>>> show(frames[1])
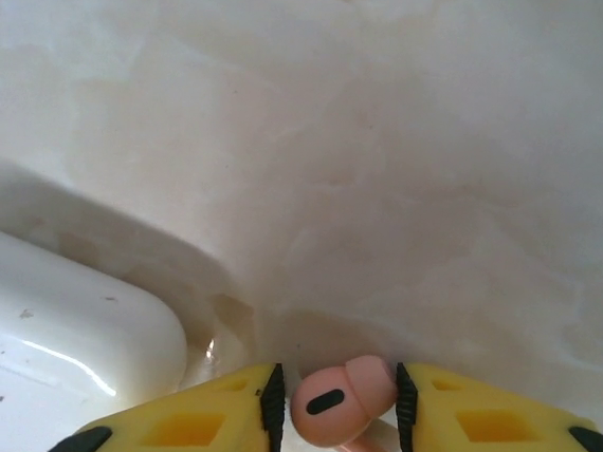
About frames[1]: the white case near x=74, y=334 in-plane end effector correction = 4.7 centimetres left, 2.4 centimetres up
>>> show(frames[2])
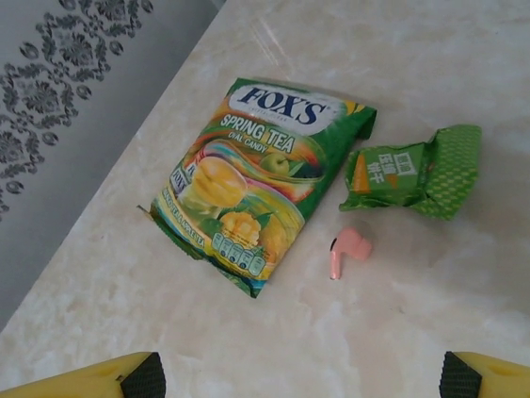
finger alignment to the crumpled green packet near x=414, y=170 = 6.3 centimetres right, 1.3 centimetres up
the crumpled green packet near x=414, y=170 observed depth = 20.6 centimetres
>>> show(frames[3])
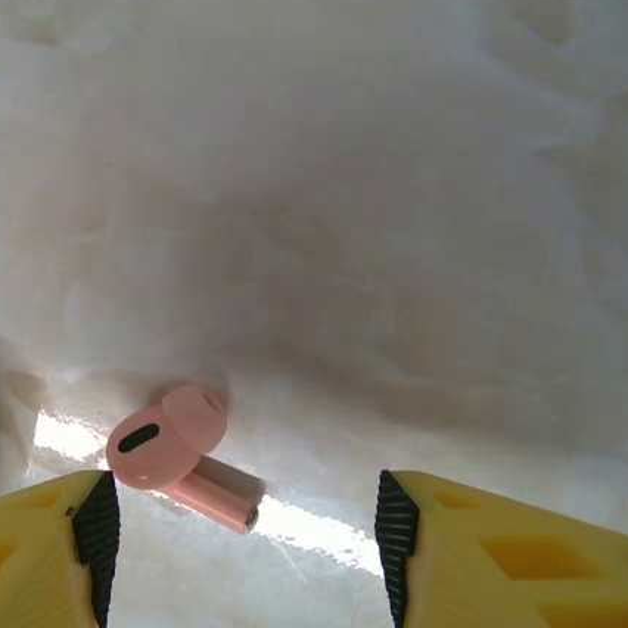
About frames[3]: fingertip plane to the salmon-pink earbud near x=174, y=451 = 1.4 centimetres
